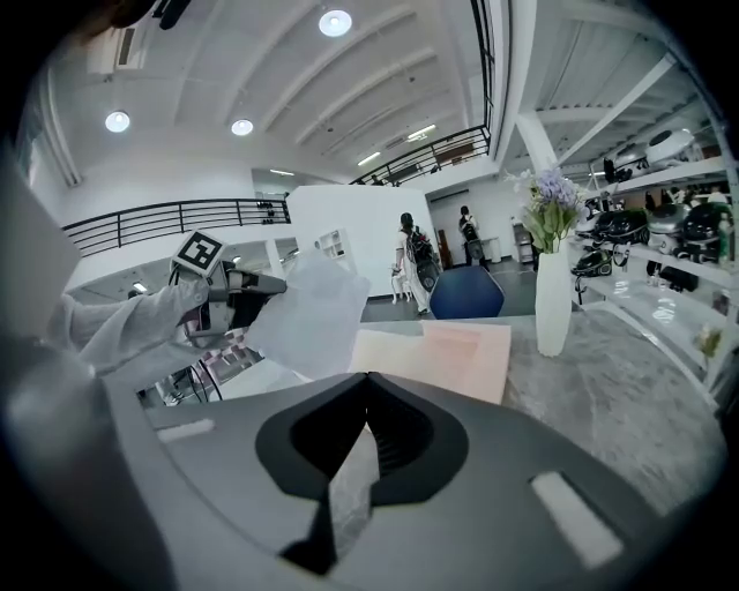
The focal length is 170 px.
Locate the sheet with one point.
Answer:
[307,312]

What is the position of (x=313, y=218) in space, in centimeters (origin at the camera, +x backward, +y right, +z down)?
(-445.7, -156.0, -192.4)

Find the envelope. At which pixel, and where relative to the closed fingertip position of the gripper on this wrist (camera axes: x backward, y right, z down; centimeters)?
[446,351], offset (-27.8, 18.7, 9.6)

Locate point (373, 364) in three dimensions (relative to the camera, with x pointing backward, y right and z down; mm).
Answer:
(-440, 7, 198)

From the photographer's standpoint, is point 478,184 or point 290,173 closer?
point 478,184

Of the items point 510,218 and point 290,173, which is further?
point 290,173

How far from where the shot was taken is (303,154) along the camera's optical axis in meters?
5.71

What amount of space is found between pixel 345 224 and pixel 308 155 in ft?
15.81

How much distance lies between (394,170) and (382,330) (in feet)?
18.51

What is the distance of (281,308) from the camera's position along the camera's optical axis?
298 millimetres

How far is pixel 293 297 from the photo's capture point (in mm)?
309

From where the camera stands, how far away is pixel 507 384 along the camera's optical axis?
0.25 metres

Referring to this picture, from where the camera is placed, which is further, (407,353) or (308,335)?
(407,353)

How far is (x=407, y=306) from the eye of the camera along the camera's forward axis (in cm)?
310.0

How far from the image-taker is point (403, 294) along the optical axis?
3.68 m

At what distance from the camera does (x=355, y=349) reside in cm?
55.8

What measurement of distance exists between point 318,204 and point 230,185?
2814 mm

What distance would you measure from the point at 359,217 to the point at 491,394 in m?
4.00

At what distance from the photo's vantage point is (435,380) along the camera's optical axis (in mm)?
301
